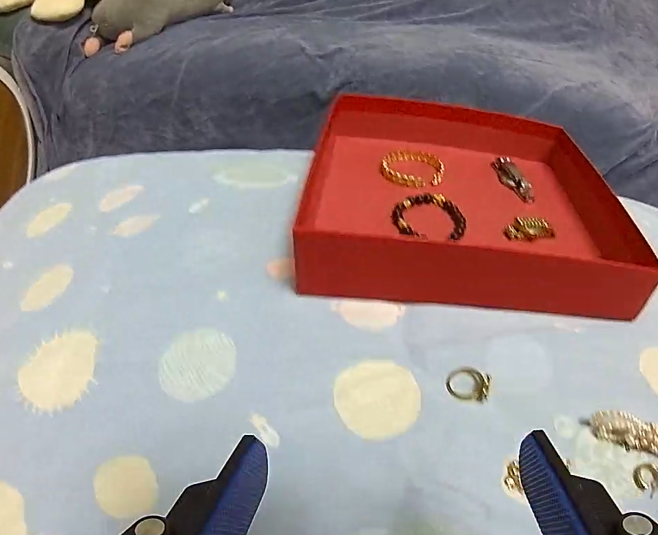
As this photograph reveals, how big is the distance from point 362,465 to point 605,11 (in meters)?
1.37

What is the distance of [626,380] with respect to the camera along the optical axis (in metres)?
0.21

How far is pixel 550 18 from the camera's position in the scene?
92.0 cm

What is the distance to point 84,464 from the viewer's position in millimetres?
180

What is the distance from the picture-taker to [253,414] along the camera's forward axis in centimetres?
20.5

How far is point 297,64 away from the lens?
30.93 inches

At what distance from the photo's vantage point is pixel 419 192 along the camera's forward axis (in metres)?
0.36

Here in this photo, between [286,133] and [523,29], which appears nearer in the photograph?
[286,133]

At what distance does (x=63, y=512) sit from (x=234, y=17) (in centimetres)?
114.0

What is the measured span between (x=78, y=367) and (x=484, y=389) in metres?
0.24

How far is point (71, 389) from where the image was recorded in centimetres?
21.4

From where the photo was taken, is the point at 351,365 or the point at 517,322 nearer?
the point at 351,365

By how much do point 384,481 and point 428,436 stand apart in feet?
0.11

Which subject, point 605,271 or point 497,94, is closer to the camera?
point 605,271

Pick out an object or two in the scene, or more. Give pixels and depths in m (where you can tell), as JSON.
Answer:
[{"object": "red stone", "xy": [469, 385], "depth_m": 0.215}, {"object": "dark bead bracelet", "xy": [428, 216]}, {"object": "red tray", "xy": [462, 277], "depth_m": 0.240}, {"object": "gold bracelet", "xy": [412, 168]}, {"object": "blue-covered sofa", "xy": [428, 8], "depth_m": 0.972}, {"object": "pearl bracelet", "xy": [634, 432]}]

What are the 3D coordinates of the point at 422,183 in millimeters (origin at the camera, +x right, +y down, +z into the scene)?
(80, -75, 363)

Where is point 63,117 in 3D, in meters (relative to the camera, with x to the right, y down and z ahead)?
(-0.669, -0.394, 0.871)

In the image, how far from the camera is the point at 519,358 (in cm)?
22.8
